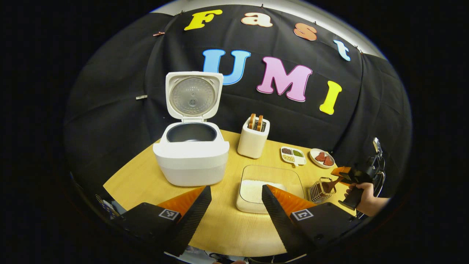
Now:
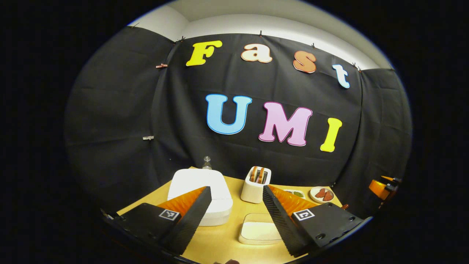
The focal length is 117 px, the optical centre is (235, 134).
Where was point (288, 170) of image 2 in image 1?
[287, 126]
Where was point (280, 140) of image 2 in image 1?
[279, 93]
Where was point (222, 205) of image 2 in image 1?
[219, 145]
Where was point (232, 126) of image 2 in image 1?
[229, 76]
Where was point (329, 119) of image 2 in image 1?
[329, 82]
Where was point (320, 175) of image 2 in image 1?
[320, 138]
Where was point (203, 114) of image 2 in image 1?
[199, 67]
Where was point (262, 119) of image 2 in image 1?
[260, 71]
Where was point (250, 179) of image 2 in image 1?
[248, 127]
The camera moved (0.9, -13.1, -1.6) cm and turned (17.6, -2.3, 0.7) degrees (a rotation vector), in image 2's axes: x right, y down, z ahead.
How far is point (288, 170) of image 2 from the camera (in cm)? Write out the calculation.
Match in image 1: (287, 126)
Lens distortion: too large to triangulate
Depth by eye ≈ 77.0 cm
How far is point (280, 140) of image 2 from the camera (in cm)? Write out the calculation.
Match in image 1: (279, 93)
Lens distortion: too large to triangulate
Depth by eye ≈ 75.9 cm
